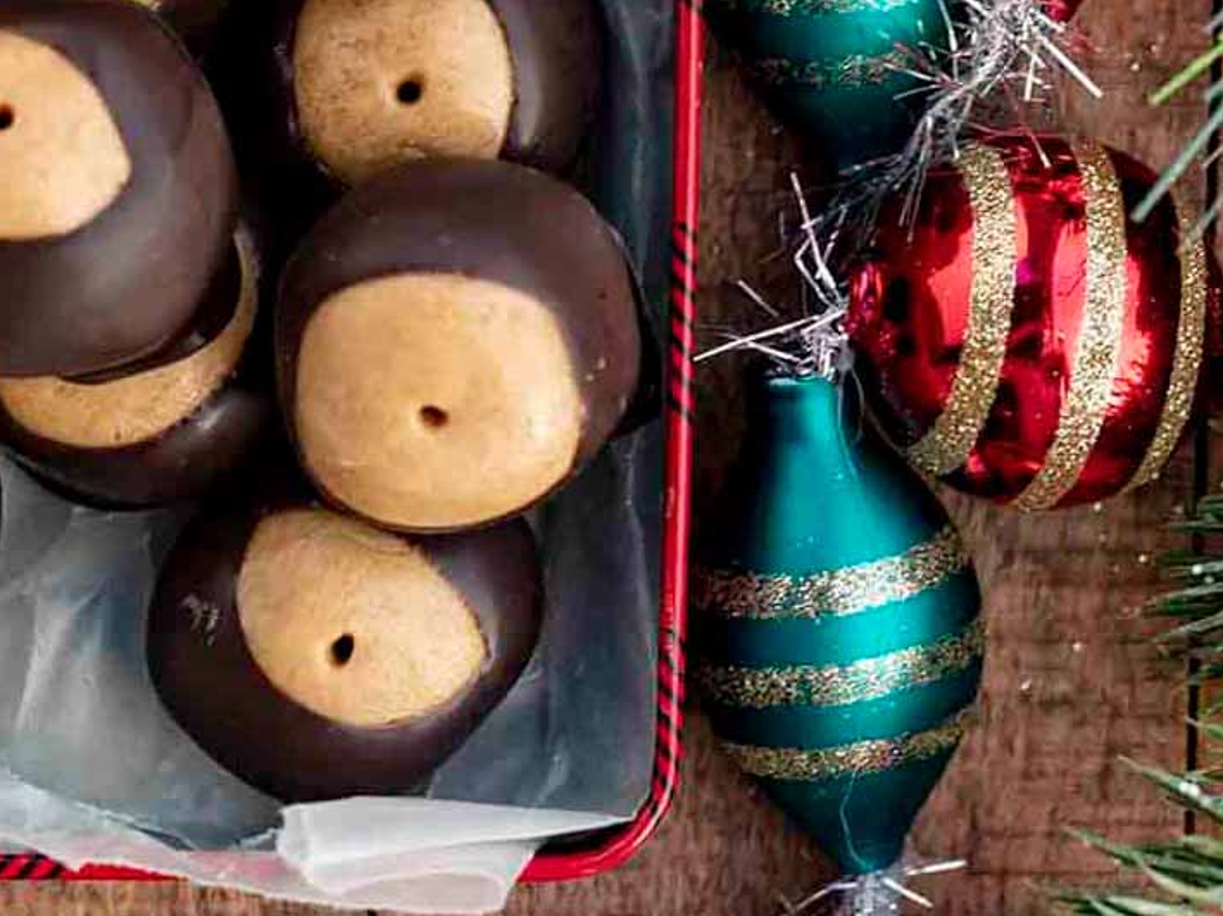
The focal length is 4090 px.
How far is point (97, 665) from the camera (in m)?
0.36
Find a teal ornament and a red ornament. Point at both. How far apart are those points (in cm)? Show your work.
Teal ornament: pixel (837, 627), depth ≈ 35.6 cm
Red ornament: pixel (1049, 326), depth ≈ 35.0 cm
Offset across the image ≈ 3.2 cm
Depth offset = 35.6 - 35.0 = 0.6 cm
Straight-line distance = √(offset across the image² + depth offset²) = √(3.2² + 0.6²) = 3.3 cm
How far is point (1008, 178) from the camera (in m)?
0.35
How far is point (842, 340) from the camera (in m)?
0.36
